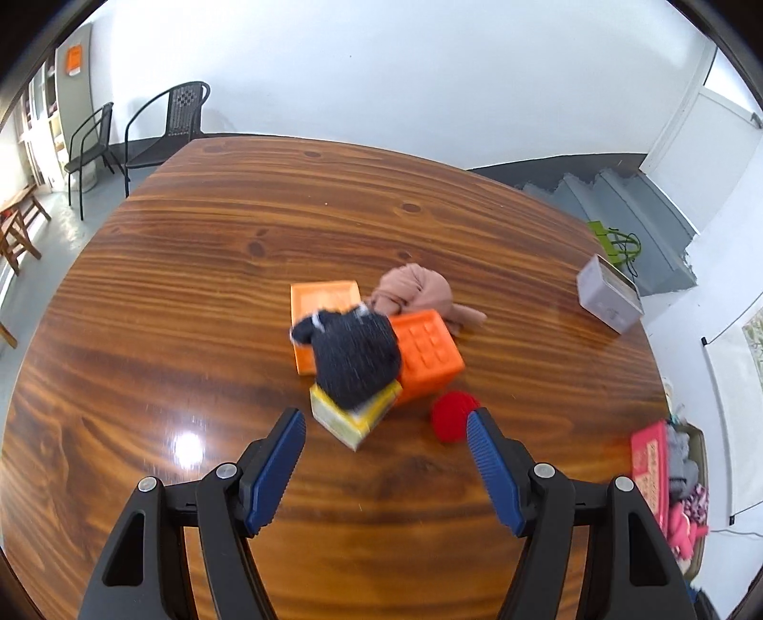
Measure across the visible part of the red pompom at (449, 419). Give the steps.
Real span ≈ 4.3 cm
Edges: (440, 441), (463, 391)
Span in pixels = sqrt((463 - 440)^2 + (441 - 391)^2) = 55 px
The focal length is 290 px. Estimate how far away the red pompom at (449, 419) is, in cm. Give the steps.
Depth = focal length * real span / span in pixels = 290 * 4.3 / 55 = 22.7 cm
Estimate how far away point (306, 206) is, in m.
0.36
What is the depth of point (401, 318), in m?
0.22
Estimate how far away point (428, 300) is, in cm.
24.4
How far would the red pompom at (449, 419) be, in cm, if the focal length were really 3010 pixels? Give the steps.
Depth = focal length * real span / span in pixels = 3010 * 4.3 / 55 = 235.3 cm
